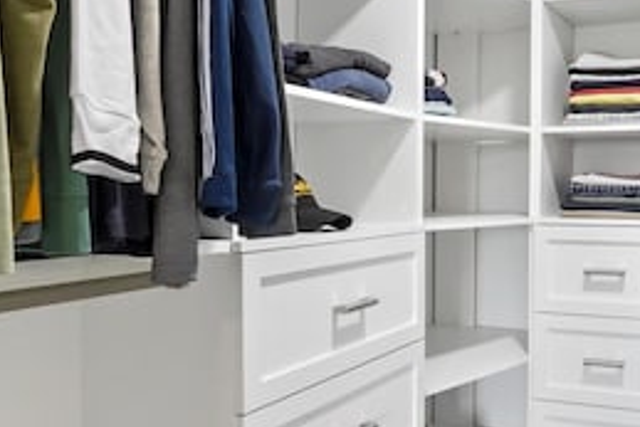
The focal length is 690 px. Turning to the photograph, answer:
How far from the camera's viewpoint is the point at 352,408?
1.42 m

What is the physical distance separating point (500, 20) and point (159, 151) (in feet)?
5.40

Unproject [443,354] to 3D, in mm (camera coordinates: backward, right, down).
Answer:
(-2047, 378, 417)

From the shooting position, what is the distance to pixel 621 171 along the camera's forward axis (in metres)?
2.14

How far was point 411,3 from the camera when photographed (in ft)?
5.39

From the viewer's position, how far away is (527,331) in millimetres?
2130

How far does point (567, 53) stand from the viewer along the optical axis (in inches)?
86.4

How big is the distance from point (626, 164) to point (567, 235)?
0.43m

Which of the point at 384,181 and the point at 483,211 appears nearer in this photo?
the point at 384,181

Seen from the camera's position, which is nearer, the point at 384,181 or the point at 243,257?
the point at 243,257

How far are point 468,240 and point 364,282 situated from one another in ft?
3.39

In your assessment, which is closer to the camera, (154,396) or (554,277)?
(154,396)

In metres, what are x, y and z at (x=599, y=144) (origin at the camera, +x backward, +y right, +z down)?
(-2.19, 0.94, -0.23)

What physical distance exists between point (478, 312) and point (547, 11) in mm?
1044

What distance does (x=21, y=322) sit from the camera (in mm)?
1347

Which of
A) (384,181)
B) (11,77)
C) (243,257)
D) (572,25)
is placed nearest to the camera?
(11,77)

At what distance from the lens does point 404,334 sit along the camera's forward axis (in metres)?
1.57

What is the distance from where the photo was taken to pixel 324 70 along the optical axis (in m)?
1.44

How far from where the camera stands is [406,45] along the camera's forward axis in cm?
165

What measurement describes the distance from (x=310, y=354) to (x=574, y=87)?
124 centimetres

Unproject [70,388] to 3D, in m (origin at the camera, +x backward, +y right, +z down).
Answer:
(-1.42, -0.43, 0.31)

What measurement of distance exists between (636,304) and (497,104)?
868mm

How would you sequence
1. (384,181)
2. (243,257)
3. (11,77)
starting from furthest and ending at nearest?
(384,181), (243,257), (11,77)
